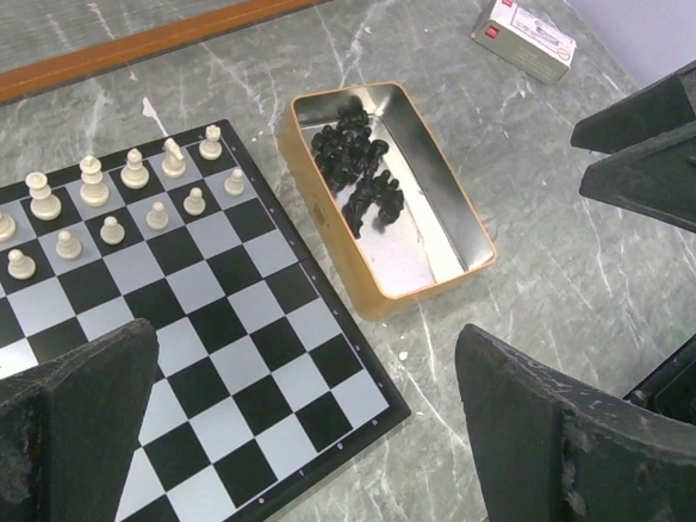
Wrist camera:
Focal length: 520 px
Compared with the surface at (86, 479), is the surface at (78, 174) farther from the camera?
Yep
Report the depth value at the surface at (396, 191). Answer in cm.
45.6
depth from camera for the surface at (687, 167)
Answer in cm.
19.0
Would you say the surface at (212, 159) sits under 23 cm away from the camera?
Nope
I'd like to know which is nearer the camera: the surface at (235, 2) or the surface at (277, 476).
surface at (277, 476)
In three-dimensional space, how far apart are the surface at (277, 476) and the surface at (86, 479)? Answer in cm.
24.7
